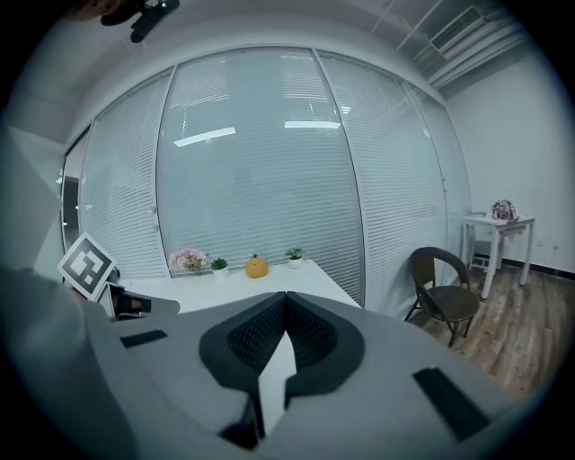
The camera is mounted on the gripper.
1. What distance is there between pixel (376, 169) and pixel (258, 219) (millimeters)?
about 738 mm
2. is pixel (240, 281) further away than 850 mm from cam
no
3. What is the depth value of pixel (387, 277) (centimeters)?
about 73.9 cm
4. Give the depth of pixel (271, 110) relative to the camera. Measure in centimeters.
about 60.8 cm
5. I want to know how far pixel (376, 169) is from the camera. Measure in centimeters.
about 68.9 cm
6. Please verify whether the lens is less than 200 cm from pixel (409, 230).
yes
